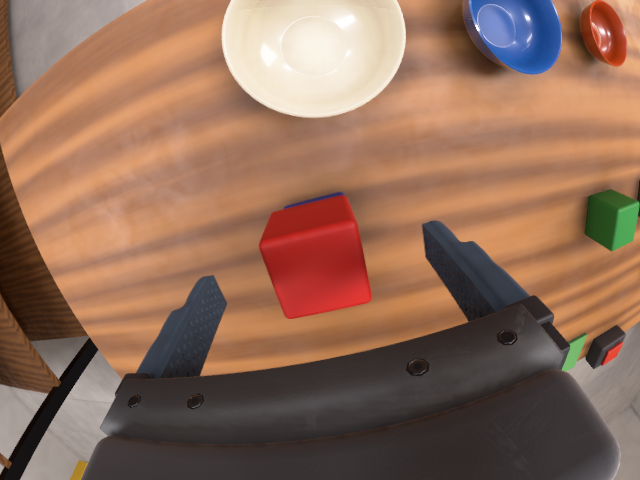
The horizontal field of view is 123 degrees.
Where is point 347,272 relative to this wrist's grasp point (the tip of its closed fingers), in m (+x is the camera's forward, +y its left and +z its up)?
(0.012, -0.016, -0.004)

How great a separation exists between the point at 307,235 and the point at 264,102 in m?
0.093

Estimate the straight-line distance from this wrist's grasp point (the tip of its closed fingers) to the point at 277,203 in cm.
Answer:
12.4

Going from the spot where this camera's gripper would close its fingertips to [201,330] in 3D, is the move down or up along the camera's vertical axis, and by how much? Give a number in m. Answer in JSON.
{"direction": "down", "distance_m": 0.027}

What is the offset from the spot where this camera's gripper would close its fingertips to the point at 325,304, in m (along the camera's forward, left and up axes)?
(0.021, -0.004, -0.024)

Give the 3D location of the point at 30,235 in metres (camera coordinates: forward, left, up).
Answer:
(0.999, 1.450, 0.023)

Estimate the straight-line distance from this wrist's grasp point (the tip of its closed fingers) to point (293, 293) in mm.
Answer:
28

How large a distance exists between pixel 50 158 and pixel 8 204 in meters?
1.471

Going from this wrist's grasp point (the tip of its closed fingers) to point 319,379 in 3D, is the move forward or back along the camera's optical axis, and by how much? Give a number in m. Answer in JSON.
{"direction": "back", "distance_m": 0.094}

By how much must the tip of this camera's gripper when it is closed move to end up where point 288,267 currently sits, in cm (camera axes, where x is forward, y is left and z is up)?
(1.0, 1.6, -0.1)

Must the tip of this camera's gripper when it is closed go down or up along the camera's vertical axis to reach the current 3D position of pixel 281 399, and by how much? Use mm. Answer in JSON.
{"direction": "down", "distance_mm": 19}

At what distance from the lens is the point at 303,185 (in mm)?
255

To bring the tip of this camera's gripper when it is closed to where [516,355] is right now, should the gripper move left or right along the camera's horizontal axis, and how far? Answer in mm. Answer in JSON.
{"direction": "right", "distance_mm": 40}

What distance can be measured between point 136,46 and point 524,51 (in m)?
0.353

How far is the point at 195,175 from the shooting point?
0.248 metres

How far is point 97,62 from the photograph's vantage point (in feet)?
0.642

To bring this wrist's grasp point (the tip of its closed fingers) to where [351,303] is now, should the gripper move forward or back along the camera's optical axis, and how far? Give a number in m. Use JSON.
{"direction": "forward", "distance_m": 0.021}

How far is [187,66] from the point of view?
0.683ft

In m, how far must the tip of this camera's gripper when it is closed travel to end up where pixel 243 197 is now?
0.136

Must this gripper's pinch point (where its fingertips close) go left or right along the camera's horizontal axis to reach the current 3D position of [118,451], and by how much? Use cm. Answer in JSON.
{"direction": "left", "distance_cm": 4.5}
